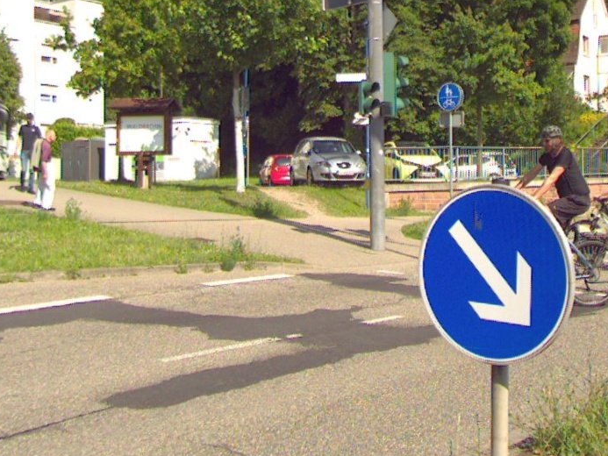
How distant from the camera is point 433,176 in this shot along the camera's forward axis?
2637 cm

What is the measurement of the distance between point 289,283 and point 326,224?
7.53 m

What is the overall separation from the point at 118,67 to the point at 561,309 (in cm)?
1758

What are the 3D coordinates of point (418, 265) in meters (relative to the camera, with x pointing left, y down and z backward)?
(-0.43, 0.13, -3.25)

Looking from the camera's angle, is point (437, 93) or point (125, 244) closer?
point (125, 244)

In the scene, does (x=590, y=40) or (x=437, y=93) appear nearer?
(x=437, y=93)

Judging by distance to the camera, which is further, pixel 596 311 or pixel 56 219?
pixel 56 219

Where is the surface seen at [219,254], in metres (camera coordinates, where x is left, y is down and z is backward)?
(1.21, 0.36, -12.53)

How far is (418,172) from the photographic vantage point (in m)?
24.8

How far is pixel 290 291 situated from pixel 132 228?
5706 millimetres

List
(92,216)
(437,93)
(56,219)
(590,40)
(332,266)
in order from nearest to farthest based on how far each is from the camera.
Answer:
(332,266), (56,219), (92,216), (437,93), (590,40)

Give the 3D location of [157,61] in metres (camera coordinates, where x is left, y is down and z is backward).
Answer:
(4.59, -5.02, -26.83)

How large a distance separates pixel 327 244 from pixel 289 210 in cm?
561

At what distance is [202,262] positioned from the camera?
487 inches

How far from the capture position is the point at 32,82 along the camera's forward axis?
60.7 metres

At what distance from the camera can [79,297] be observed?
9.39 meters

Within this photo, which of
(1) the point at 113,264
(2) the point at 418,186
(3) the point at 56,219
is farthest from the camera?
(2) the point at 418,186

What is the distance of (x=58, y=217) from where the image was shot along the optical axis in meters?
15.9

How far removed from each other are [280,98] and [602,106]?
18.7 metres

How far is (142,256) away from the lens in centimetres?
1223

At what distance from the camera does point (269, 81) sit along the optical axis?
49131mm

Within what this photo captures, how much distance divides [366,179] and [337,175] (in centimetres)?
1019

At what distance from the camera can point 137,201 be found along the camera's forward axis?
2041 cm
